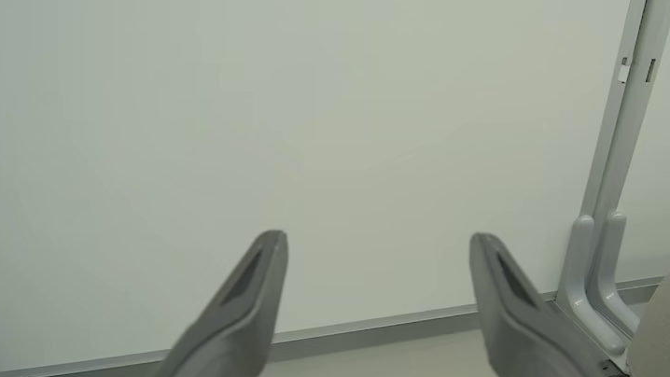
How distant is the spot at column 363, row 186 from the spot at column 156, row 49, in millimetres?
313 millimetres
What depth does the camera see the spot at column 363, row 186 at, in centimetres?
66.2 centimetres or so.
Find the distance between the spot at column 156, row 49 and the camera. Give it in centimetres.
Roughly 54.5 centimetres.
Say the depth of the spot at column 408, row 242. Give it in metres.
Approximately 0.714 metres.
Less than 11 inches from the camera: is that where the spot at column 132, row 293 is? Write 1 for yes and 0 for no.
0
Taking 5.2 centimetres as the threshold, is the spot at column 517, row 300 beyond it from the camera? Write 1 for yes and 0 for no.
1
